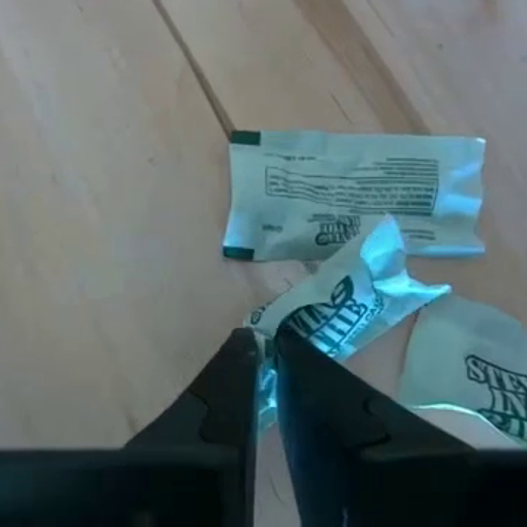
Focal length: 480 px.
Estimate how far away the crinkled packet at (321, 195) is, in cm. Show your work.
Real span: about 6.0 cm
Edges: (232, 195), (480, 195)
Span in pixels = 480 - 232 = 248 px
Distance = focal length * real span / span in pixels = 480 * 6.0 / 248 = 11.6 cm
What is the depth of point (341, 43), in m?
0.123
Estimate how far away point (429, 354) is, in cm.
10.6
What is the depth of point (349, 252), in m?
0.102
